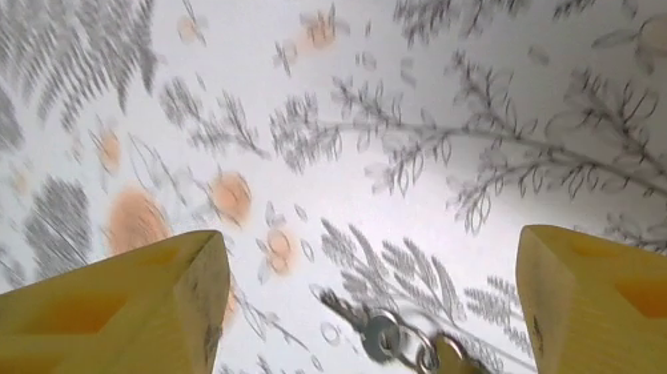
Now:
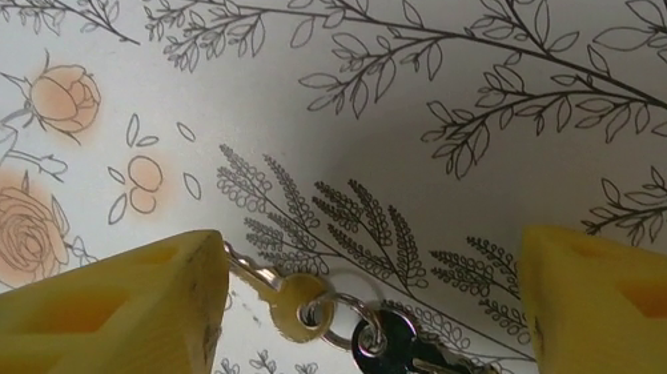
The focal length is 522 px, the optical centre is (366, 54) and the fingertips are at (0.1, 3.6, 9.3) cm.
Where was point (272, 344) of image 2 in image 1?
[366, 367]
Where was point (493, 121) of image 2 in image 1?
[490, 189]
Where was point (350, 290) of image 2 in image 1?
[414, 323]
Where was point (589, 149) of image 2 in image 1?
[560, 205]
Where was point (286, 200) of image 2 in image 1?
[365, 255]
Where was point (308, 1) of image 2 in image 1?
[364, 117]
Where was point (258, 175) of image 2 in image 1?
[346, 238]
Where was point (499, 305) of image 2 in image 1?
[518, 331]
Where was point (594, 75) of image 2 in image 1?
[552, 149]
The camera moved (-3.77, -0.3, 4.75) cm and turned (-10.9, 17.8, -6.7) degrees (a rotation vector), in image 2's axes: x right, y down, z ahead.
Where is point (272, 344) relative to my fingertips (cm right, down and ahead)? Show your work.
Same point in image 1: (366, 367)
Lens distortion: small
Corrected for the turn = (366, 367) rotated by (10.9, -17.8, 6.7) degrees = (175, 246)
Parallax in y = 246 - 344 = -98 px
Pixels from centre = 246 - 54 = 192 px
Depth = (focal length * move down - pixels from centre * move ahead) / parallax = (522 * (-0.3) - 192 * 4.75) / (-98) = (-156.6 - 912) / (-98) = -1068.6 / (-98) = 10.9 cm
Right of the camera = (x - centre x) * depth / focal length = (272 - 366) * 10.9 / 522 = -2.0 cm
Down from the camera = (y - centre y) * depth / focal length = (344 - 54) * 10.9 / 522 = 6.1 cm
From the fingertips = (right, down, depth) - fingertips = (-2.0, 6.1, 10.9) - (0.1, 3.6, 9.3) = (-2.1, 2.5, 1.6) cm
Between the fingers? no
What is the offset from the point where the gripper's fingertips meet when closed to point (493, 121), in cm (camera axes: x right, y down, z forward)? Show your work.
Same point in image 1: (490, 189)
Lens distortion: small
Corrected for the turn = (490, 189) rotated by (10.9, -17.8, 6.7) degrees = (314, 88)
Parallax in x = 314 - 493 = -179 px
Pixels from centre = 314 - 366 = -52 px
Depth = (focal length * move right - pixels from centre * move ahead) / parallax = (522 * (-3.77) - (-52) * 4.75) / (-179) = (-1967.94 - (-247)) / (-179) = -1720.94 / (-179) = 9.6 cm
Right of the camera = (x - centre x) * depth / focal length = (493 - 366) * 9.6 / 522 = 2.3 cm
Down from the camera = (y - centre y) * depth / focal length = (121 - 54) * 9.6 / 522 = 1.2 cm
From the fingertips = (right, down, depth) - fingertips = (2.3, 1.2, 9.6) - (0.1, 3.6, 9.3) = (2.2, -2.4, 0.3) cm
Between the fingers? no
